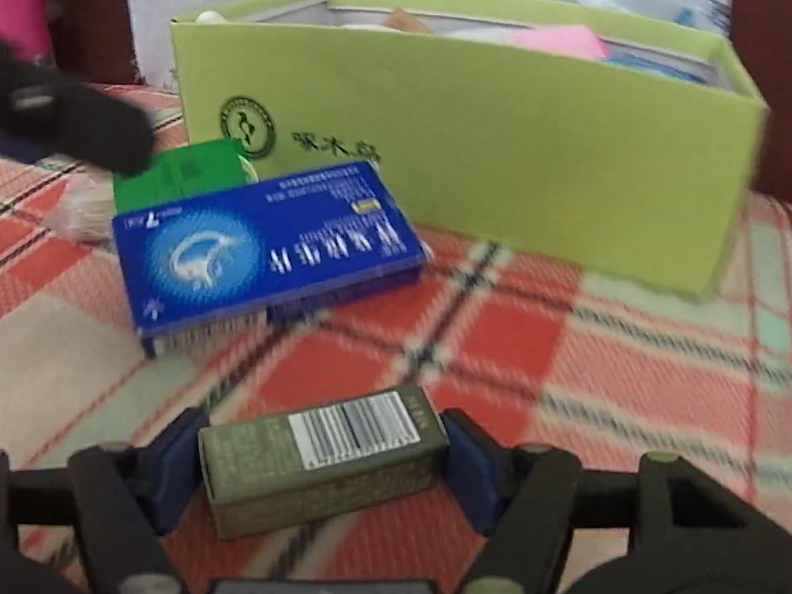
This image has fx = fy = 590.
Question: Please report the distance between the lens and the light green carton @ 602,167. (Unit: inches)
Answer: ~8.0 in

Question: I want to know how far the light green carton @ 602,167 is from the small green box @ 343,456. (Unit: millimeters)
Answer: ~154 mm

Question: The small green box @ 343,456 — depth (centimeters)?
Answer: ~12.1 cm

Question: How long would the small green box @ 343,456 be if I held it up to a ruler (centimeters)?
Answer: ~5.3 cm

